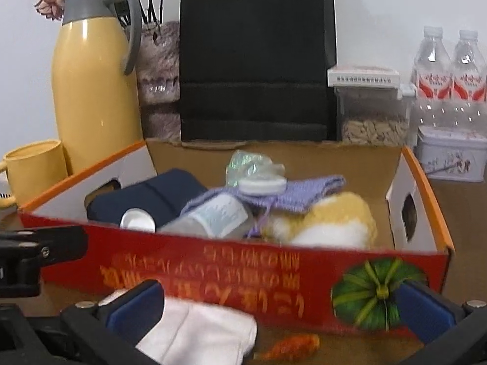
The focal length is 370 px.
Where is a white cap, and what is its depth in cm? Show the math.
Position in the image: (259, 186)
Endpoints: (238, 187), (286, 185)
Span in pixels = √((286 − 238)² + (187 − 185)²) = 48 px
Actual span ≈ 4.0 cm
Distance = focal length × actual span / span in pixels = 370 × 4.0 / 48 = 30.8 cm
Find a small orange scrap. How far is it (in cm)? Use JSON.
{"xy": [300, 346], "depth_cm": 21.1}
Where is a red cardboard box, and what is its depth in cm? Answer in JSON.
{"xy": [327, 290], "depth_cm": 21.3}
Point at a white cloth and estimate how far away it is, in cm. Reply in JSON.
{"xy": [202, 341], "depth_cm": 19.6}
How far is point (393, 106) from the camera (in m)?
0.499
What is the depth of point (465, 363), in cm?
6.6
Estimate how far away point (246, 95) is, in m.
0.564
